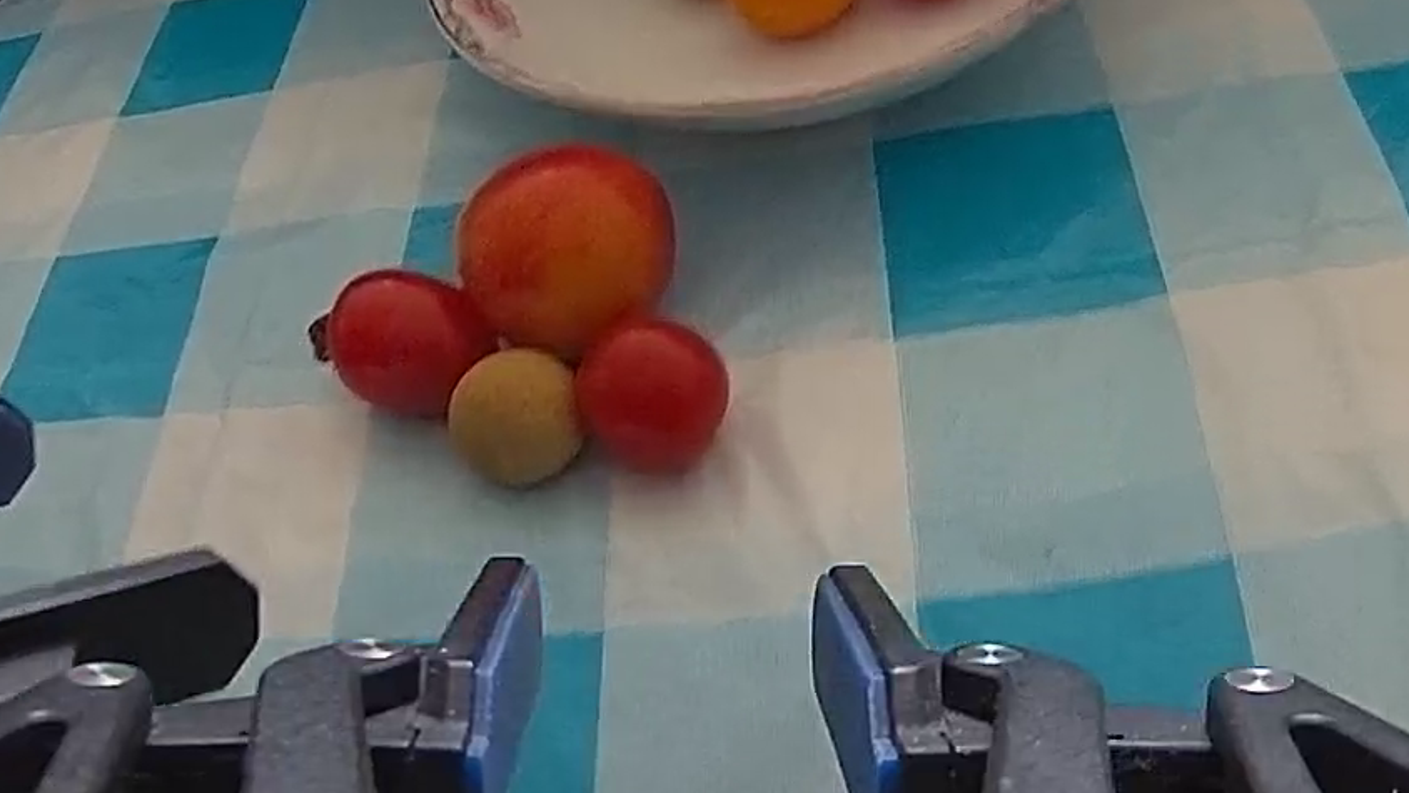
To grasp the small red tomato located at column 655, row 383, the gripper must open about 28mm.
The distance from the camera to the small red tomato located at column 655, row 383 comes out to 231mm.
